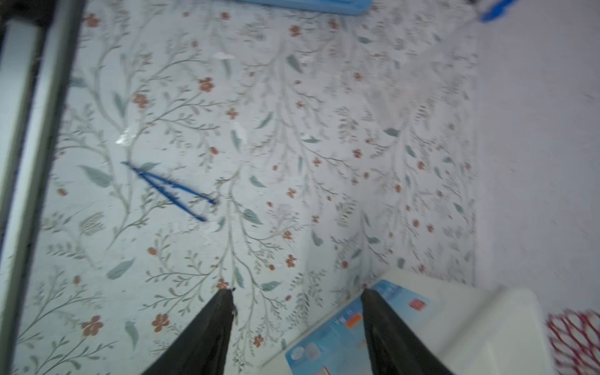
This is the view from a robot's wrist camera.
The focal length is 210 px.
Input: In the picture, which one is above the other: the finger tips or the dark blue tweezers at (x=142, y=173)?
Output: the dark blue tweezers at (x=142, y=173)
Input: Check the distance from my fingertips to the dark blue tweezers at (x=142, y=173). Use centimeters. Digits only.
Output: 24.4
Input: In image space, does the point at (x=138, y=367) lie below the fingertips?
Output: yes
